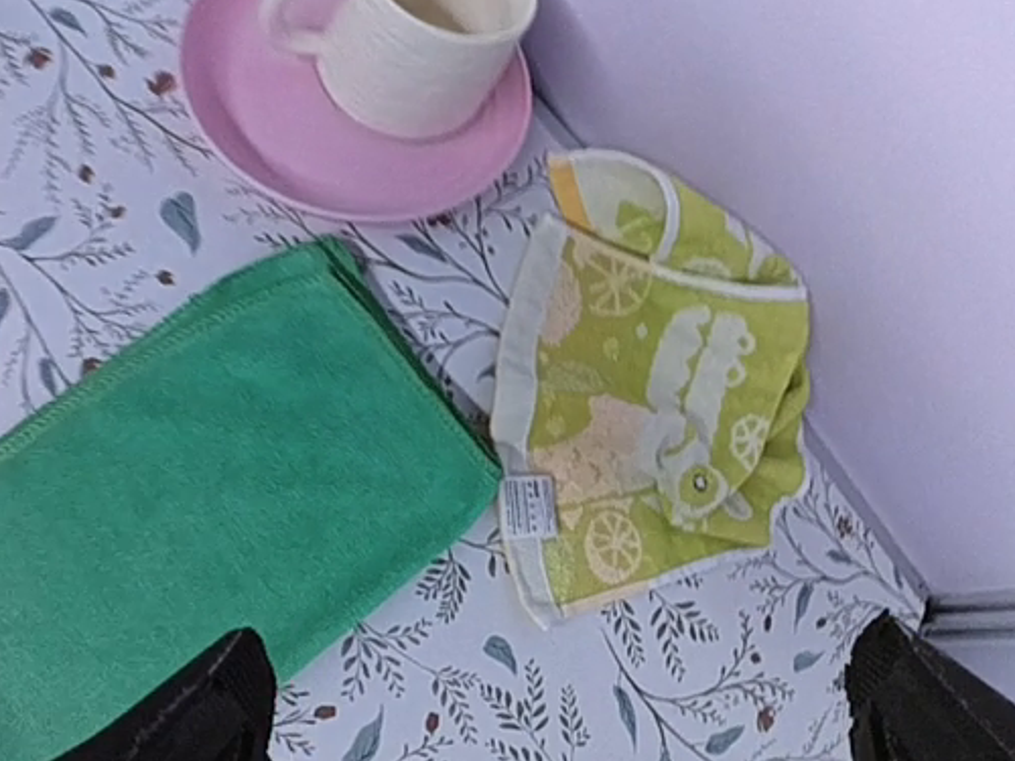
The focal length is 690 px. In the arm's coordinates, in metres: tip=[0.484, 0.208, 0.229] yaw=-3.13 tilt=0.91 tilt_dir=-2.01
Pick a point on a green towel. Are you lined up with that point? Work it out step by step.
Green towel: at (262, 465)
Where the gripper would land if lowered straight down: (324, 598)
Error right in the picture ≈ -0.027 m
Error up in the picture ≈ 0.054 m
Picture right, in the arm's axes = (cos(yaw), sin(yaw)) = (cos(-3.13), sin(-3.13)) = (-1.000, -0.012)
Picture up, in the arm's axes = (-sin(yaw), cos(yaw)) = (0.012, -1.000)
Move = error right × picture right + error up × picture up = -0.027 × (-1.000, -0.012) + 0.054 × (0.012, -1.000) = (0.028, -0.054) m
New position = tip + move = (0.484, 0.208) + (0.028, -0.054) = (0.512, 0.154) m
Distance to move = √(0.028² + (-0.054)²) = 0.061 m
Lined up (within 0.02 m)? 0.061 ≥ 0.02, so no
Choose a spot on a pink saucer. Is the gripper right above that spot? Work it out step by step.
Pink saucer: at (258, 100)
Where the gripper would land if lowered straight down: (324, 598)
Error right in the picture ≈ -0.054 m
Error up in the picture ≈ 0.240 m
Picture right, in the arm's axes = (cos(yaw), sin(yaw)) = (cos(-3.13), sin(-3.13)) = (-1.000, -0.012)
Picture up, in the arm's axes = (-sin(yaw), cos(yaw)) = (0.012, -1.000)
Move = error right × picture right + error up × picture up = -0.054 × (-1.000, -0.012) + 0.240 × (0.012, -1.000) = (0.057, -0.239) m
New position = tip + move = (0.484, 0.208) + (0.057, -0.239) = (0.541, -0.031) m
Distance to move = √(0.057² + (-0.239)²) = 0.246 m
Lined up (within 0.02 m)? 0.246 ≥ 0.02, so no
